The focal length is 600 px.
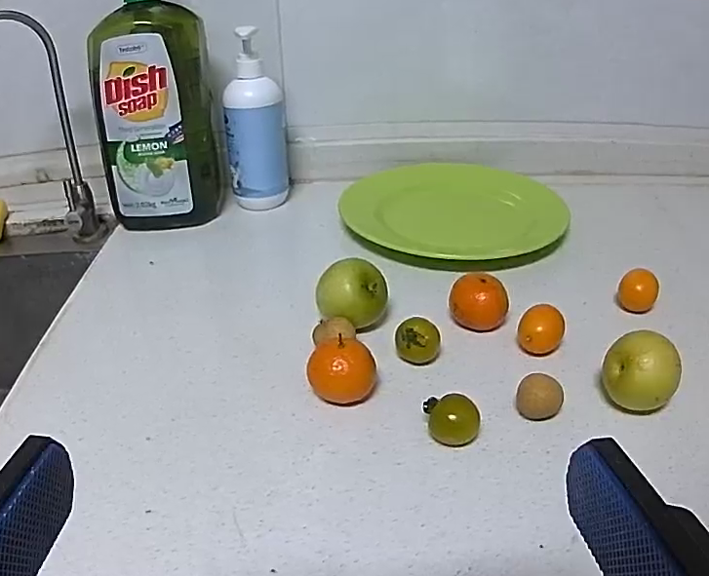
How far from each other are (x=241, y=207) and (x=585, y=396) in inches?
15.79

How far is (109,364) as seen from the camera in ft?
1.285

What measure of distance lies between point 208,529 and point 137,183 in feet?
1.231

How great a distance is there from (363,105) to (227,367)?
378 millimetres

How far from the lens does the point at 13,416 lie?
0.340 m

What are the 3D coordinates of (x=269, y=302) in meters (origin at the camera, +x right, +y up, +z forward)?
(-0.065, -0.011, 0.459)

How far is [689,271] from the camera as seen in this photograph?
0.481 metres

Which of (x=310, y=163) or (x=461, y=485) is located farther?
(x=310, y=163)

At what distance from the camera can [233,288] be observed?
18.74 inches

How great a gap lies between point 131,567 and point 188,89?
1.365 ft

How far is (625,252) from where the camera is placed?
0.513 meters

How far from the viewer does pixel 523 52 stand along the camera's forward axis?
0.623m

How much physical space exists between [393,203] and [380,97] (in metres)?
0.136

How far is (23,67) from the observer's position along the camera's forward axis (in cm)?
59.4

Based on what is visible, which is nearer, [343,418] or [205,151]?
[343,418]

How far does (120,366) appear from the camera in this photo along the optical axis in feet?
1.277

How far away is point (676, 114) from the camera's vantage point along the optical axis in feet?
2.174

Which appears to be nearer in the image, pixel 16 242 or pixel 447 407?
pixel 447 407

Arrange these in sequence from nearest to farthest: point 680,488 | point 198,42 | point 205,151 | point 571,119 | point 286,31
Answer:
point 680,488, point 198,42, point 205,151, point 286,31, point 571,119

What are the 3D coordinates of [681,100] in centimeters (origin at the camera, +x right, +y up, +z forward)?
(41.8, 23.2, 65.3)

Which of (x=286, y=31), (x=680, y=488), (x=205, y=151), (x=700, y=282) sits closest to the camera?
(x=680, y=488)

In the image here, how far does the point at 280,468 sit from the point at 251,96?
372 millimetres

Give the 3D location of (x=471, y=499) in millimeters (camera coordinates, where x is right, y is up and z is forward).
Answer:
(61, -109, 291)
